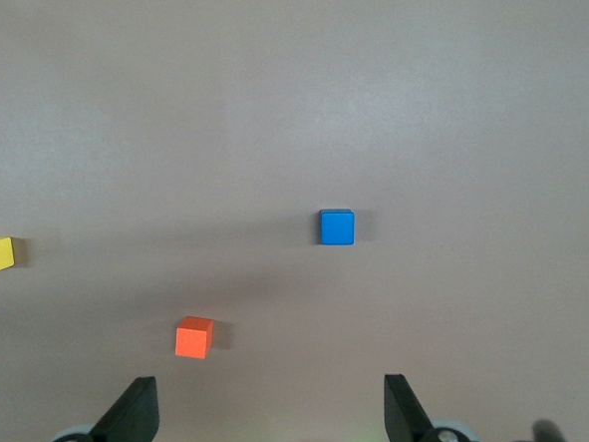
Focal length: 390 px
1. How far to go forward till I'm level with the blue block seen at (336, 225) in inches?
16.8 in in the pointing direction.
2. Identify whether the blue block seen at (336, 225) is left or right of the gripper in the image.
I'm going with right.
3. Looking through the wrist camera, do I go up or down to face the blue block seen at (336, 225) head-on?
That's a move up.
